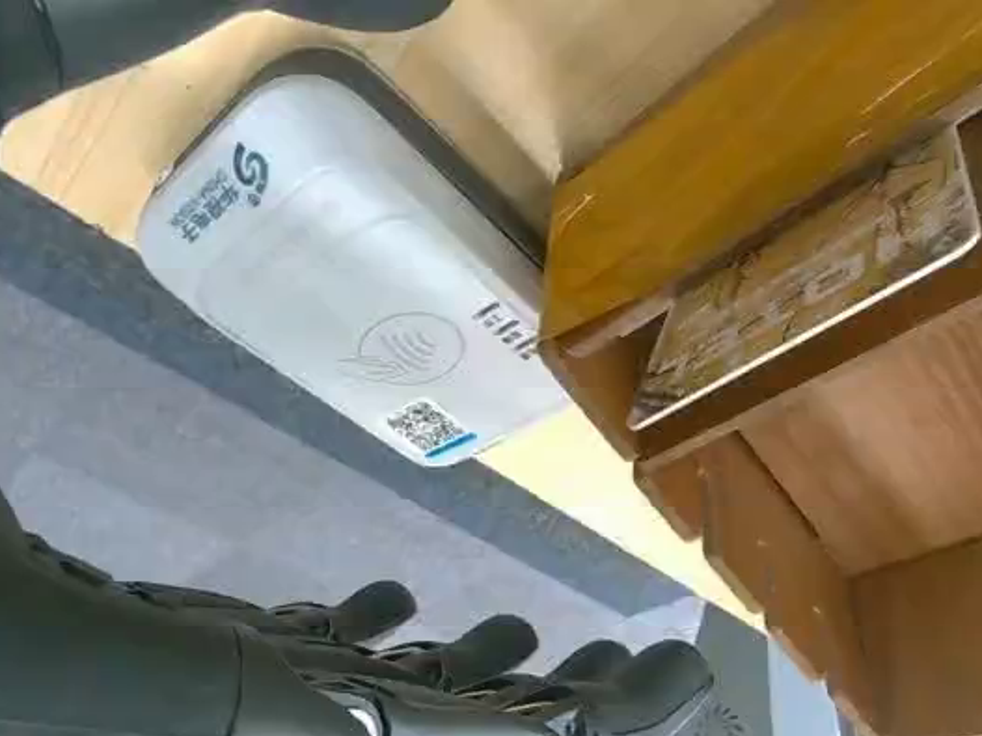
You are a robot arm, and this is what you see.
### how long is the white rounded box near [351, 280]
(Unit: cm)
About 12.0 cm

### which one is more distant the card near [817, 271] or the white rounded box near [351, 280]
The white rounded box

